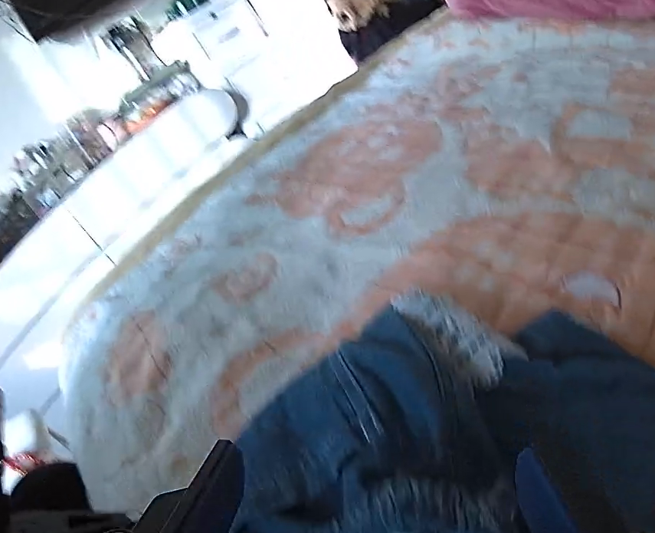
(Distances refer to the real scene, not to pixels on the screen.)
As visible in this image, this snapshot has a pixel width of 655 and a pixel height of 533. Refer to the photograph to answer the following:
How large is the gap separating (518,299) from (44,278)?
4.144 feet

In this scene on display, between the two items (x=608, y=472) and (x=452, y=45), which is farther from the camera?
(x=452, y=45)

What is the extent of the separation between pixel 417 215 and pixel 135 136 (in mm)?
1155

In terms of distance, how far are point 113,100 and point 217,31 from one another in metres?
0.428

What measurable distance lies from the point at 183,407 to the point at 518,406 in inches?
9.42

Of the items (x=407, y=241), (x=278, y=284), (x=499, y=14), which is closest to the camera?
(x=407, y=241)

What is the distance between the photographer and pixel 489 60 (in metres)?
0.547

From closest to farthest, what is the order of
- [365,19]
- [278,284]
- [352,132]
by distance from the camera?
[278,284] → [352,132] → [365,19]

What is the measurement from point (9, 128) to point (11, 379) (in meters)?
0.816

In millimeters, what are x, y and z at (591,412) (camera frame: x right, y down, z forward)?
(97, 52, 148)

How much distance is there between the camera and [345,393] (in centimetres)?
18.6

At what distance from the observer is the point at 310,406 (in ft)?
0.639

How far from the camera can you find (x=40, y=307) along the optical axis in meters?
1.130

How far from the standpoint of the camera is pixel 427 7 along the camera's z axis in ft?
5.412

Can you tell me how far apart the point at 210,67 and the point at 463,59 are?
39.97 inches

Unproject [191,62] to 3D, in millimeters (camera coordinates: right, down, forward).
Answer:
(-437, -649, 1345)

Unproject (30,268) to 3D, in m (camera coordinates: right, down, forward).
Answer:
(-0.822, -0.024, 1.112)

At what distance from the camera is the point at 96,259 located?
3.965 ft

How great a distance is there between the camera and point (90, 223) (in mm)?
1198

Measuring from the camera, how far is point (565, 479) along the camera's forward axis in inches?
3.11

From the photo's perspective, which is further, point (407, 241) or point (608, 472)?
point (407, 241)

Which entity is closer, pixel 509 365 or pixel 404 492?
pixel 404 492

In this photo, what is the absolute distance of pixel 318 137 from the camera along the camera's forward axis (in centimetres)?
59.9
